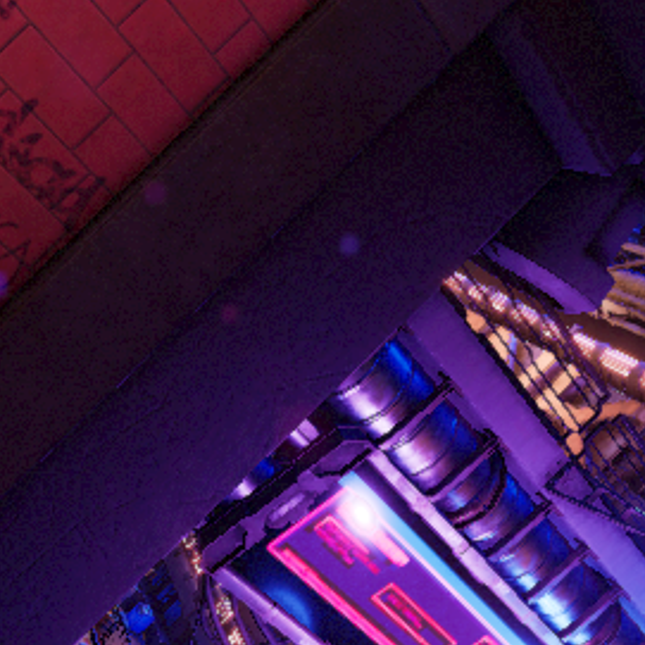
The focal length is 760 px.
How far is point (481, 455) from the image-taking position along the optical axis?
13.0 meters

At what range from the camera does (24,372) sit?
6495 millimetres

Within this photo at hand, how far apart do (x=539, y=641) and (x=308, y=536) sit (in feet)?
17.7

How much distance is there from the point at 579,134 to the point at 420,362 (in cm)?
530

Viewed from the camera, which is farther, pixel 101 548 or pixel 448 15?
pixel 101 548

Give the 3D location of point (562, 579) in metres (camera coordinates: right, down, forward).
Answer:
(4.24, 4.63, 15.36)

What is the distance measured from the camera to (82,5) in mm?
5898

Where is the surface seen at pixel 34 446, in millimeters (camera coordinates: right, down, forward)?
(-2668, 1131, 6793)

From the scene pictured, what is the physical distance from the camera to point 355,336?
31.0 feet

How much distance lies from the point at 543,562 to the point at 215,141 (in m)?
11.3

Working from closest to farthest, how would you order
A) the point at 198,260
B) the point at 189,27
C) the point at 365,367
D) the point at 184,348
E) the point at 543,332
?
the point at 189,27 < the point at 198,260 < the point at 184,348 < the point at 365,367 < the point at 543,332

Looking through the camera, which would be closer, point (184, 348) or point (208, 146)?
point (208, 146)

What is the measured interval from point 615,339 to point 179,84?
33.9 m

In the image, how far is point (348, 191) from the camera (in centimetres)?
868

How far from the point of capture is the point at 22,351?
6.41 m

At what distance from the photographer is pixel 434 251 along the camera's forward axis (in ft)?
31.2

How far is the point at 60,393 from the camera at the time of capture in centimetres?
673

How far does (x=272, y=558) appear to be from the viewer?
11.7m

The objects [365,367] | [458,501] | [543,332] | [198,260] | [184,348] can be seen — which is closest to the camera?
[198,260]

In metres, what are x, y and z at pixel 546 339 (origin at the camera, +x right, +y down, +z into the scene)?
(9.07, 0.52, 34.12)

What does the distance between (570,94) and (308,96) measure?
12.7ft

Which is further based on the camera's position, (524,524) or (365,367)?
(524,524)

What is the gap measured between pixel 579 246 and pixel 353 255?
4.05m
